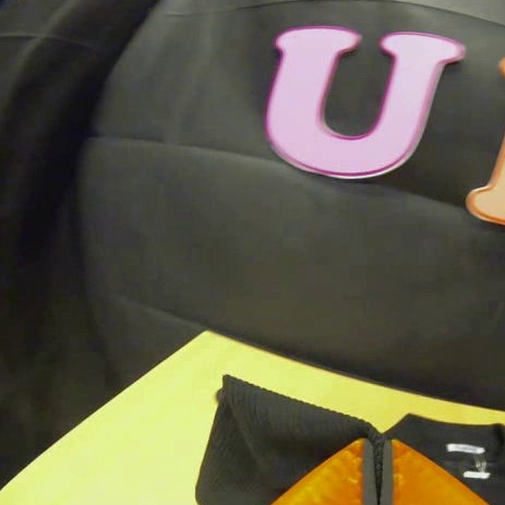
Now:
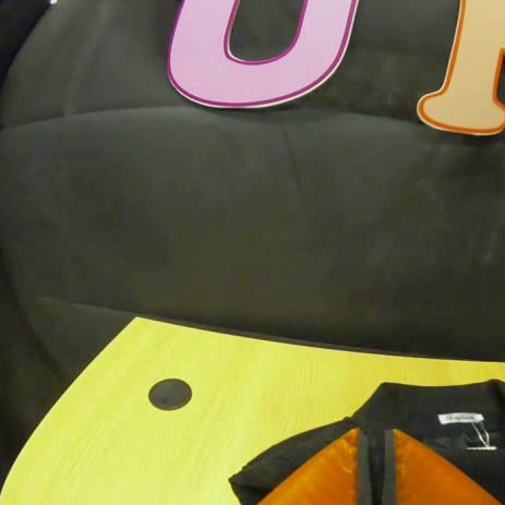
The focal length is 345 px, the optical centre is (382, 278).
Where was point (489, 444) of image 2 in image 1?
[484, 471]
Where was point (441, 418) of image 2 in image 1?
[449, 446]
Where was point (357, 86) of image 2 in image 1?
[422, 167]
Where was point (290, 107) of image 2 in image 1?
[367, 181]
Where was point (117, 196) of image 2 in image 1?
[206, 227]
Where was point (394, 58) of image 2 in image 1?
[455, 144]
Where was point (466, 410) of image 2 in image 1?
[471, 443]
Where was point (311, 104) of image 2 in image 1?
[384, 180]
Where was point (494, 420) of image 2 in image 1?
[492, 453]
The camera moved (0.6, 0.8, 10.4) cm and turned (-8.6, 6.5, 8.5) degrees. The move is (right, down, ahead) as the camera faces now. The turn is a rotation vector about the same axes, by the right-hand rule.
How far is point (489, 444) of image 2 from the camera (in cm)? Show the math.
In image 1: (484, 471)
Lens distortion: too large to triangulate
Depth by eye ≈ 31.9 cm
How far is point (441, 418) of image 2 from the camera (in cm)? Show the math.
In image 1: (449, 446)
Lens distortion: too large to triangulate
Depth by eye ≈ 35.6 cm
